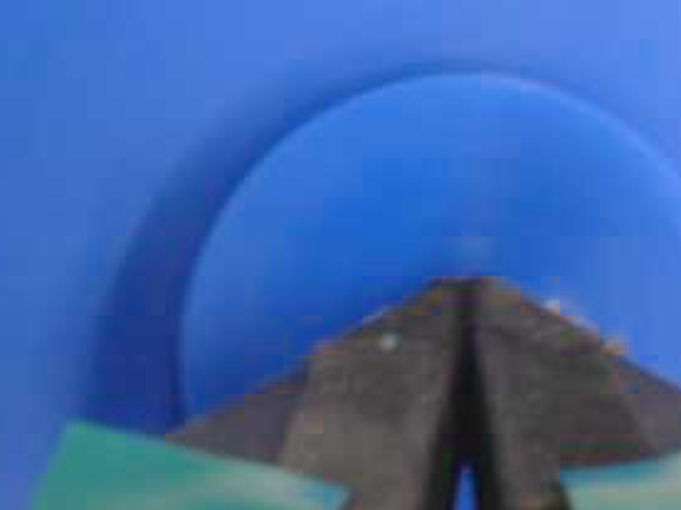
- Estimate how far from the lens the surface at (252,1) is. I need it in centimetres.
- That's 15.7 centimetres.
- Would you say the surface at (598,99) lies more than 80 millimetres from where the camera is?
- yes
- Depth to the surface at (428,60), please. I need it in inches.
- It's 6.2 inches away.
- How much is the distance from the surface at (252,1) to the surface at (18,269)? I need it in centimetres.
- It's about 3.6 centimetres.
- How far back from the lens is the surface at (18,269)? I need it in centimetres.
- I'd say 15.9 centimetres.
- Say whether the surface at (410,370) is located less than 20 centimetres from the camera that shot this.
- yes
